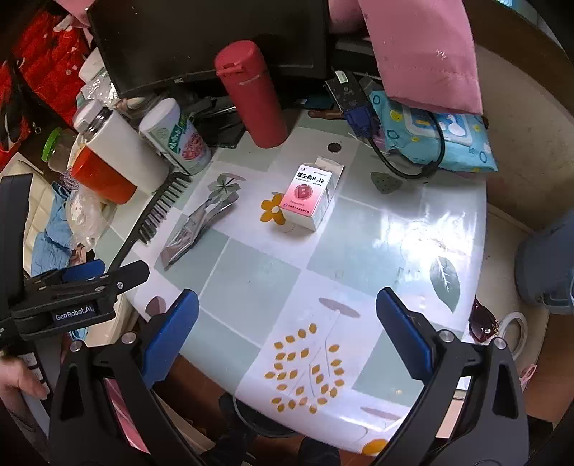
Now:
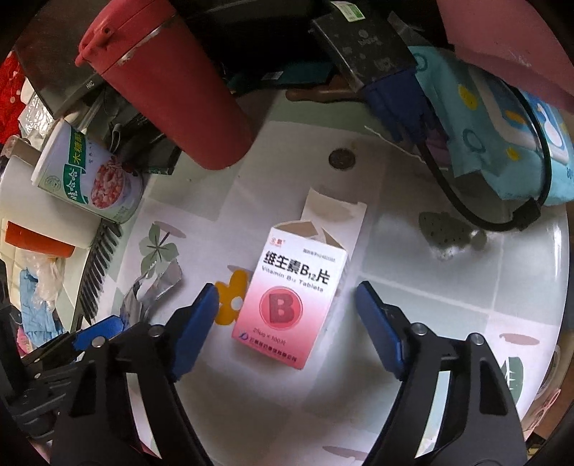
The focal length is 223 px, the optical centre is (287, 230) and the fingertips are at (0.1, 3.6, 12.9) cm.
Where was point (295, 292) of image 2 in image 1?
[309, 186]
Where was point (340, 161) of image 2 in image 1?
[333, 148]
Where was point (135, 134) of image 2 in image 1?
[201, 123]
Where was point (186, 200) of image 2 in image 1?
[245, 162]
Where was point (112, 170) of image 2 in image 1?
[198, 138]
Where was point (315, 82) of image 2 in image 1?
[324, 108]
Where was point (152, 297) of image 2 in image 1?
[216, 211]
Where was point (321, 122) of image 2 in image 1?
[325, 129]
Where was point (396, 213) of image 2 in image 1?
[359, 172]
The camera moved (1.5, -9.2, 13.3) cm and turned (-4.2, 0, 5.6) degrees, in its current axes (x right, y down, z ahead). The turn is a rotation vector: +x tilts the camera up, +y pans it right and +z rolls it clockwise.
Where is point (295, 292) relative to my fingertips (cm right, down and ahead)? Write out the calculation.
In image 1: (309, 186)
Lens distortion: small
Without the rotation = (309, 186) rotated by (4.2, 0, -5.6) degrees = (304, 167)
Shift in y = 167 - 292 = -125 px
Pixels from centre = 167 - 230 = -63 px
Depth = (focal length · move down - pixels from centre · move ahead) / shift = (223 · (-9.2) - (-63) · 13.3) / (-125) = (-2051.6 - (-837.9)) / (-125) = -1213.7 / (-125) = 9.7 cm
Right of the camera = (x - centre x) · depth / focal length = (295 - 287) · 9.7 / 223 = 0.3 cm
Down from the camera = (y - centre y) · depth / focal length = (292 - 230) · 9.7 / 223 = 2.7 cm
Offset = (right, down, depth) - fingertips = (0.3, 2.7, 9.7) - (0.1, 3.6, 12.9) = (0.2, -0.9, -3.2) cm
If I closed now, would that point be between the fingertips? maybe
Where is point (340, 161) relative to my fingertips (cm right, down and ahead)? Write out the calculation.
In image 1: (333, 148)
Lens distortion: too large to triangulate
Depth ≈ 14.6 cm
Right of the camera ≈ 3.7 cm
Down from the camera ≈ -4.8 cm
Offset = (right, down, depth) - fingertips = (3.7, -4.8, 14.6) - (0.1, 3.6, 12.9) = (3.6, -8.4, 1.7) cm
If I closed now, would that point be between the fingertips? no
